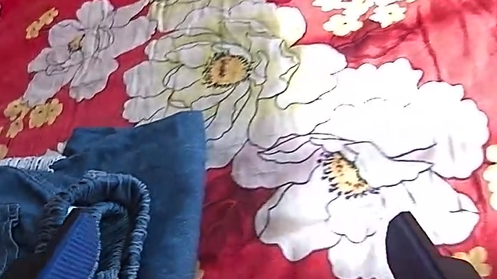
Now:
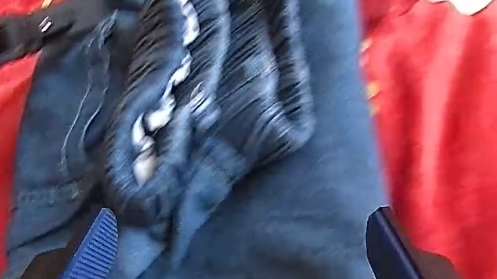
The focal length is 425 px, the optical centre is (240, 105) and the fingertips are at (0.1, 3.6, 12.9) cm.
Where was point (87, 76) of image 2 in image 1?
[3, 253]
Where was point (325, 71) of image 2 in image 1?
out of view
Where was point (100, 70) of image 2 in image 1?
[12, 251]
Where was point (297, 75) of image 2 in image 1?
out of view
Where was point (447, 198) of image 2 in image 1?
out of view
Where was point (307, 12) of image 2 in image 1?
[150, 251]
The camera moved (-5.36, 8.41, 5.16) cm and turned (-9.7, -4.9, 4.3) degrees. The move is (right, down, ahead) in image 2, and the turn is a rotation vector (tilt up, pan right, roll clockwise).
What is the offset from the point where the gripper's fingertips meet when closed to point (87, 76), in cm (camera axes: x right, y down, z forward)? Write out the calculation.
Same point in image 1: (3, 253)
Lens distortion: too large to triangulate
Estimated depth ≈ 20.4 cm
Right of the camera ≈ -7.7 cm
Down from the camera ≈ -1.5 cm
From the fingertips = (right, down, depth) - fingertips = (-7.7, -1.5, 20.4) - (0.1, 3.6, 12.9) = (-7.8, -5.1, 7.5) cm
Between the fingers? no
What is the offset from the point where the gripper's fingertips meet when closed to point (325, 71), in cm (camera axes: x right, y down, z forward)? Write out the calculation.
Same point in image 1: out of view, so can't triangulate
Estimated depth ≈ 16.9 cm
Right of the camera = (x - centre x) × depth / focal length = (325 - 240) × 16.9 / 425 = 3.4 cm
Down from the camera = (y - centre y) × depth / focal length = (71 - 105) × 16.9 / 425 = -1.4 cm
From the fingertips = (right, down, depth) - fingertips = (3.4, -1.4, 16.9) - (0.1, 3.6, 12.9) = (3.3, -5.0, 4.0) cm
Between the fingers? no
